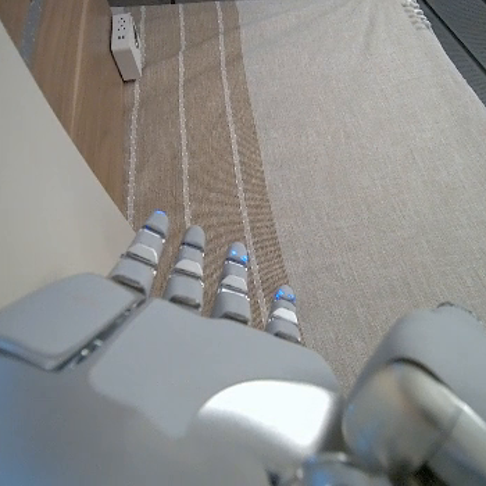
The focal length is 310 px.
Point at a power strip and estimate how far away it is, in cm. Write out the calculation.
Pixel: (128, 45)
Edges: (121, 15), (129, 81)
Apparent size = sqrt((129 - 121)^2 + (81 - 15)^2) = 66 px
Actual size: about 15.3 cm
Distance = focal length * actual size / apparent size = 310 * 15.3 / 66 = 71.9 cm
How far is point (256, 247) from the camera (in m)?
0.561
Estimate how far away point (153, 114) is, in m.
0.715
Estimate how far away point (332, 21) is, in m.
0.875
